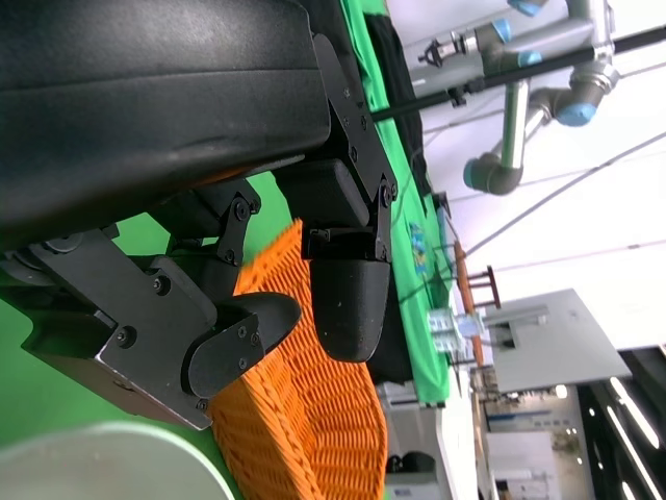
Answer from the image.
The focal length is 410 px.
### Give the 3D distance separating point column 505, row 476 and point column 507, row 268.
Looks like 3.67 m.

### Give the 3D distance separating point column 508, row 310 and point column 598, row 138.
Looks like 0.92 m.

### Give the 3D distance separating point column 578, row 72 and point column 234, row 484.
Looks like 1.66 m.

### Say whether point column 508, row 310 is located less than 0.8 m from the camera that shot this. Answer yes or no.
No.

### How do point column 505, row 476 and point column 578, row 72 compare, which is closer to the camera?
Point column 578, row 72 is in front.

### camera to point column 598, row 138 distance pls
1.76 m, roughly.

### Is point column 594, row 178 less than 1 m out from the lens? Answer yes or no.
No.

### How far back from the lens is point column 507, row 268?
The camera is 2.05 m from point column 507, row 268.

